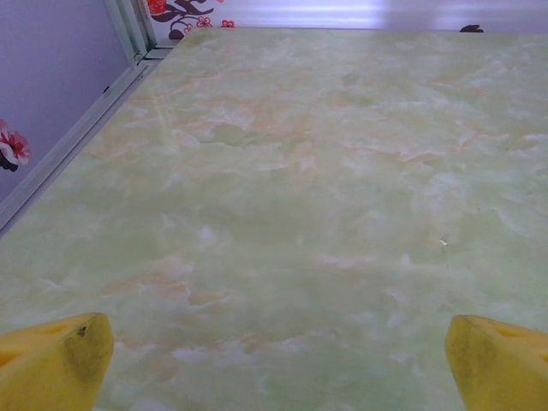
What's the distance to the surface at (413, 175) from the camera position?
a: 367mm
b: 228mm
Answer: b
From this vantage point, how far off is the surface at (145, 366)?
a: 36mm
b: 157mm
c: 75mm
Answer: b
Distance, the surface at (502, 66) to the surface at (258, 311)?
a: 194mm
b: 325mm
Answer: b
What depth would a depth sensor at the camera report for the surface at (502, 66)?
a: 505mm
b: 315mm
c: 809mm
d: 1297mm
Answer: b
